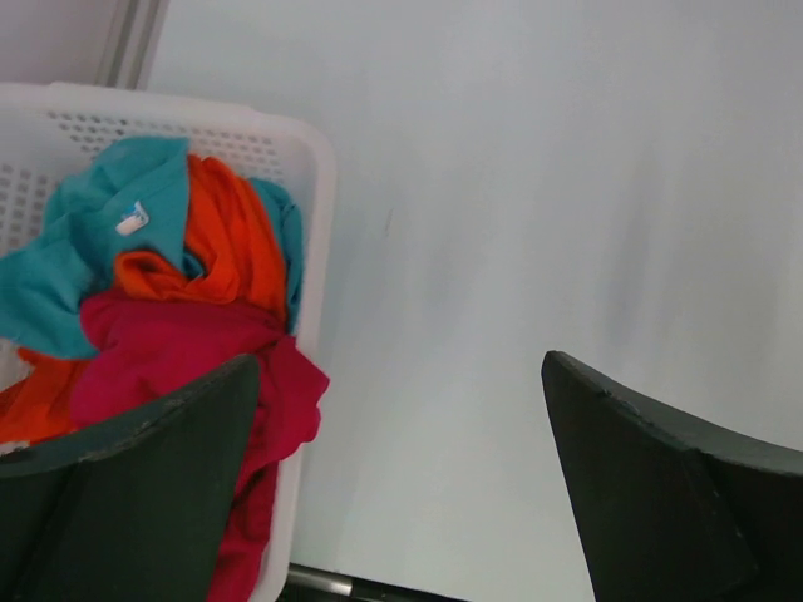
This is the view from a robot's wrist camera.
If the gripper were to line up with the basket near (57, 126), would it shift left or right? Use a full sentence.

To center on the basket near (57, 126), the arm must translate left.

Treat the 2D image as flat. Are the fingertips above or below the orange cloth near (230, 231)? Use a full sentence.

The fingertips appear below the orange cloth near (230, 231) in the 2D image.

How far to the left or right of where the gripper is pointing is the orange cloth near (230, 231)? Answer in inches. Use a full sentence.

The left/right displacement of the orange cloth near (230, 231) relative to the tool tip is 5.0 inches left.

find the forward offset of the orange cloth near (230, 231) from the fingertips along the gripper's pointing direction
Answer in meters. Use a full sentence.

The along-axis distance from the fingertips to the orange cloth near (230, 231) works out to 0.189 meters.

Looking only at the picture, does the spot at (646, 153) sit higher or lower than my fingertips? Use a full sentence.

The spot at (646, 153) is higher in the picture.

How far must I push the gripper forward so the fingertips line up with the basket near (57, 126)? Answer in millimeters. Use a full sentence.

Moving straight along its axis, the tool tip reaches the level of the basket near (57, 126) after 233 millimeters.

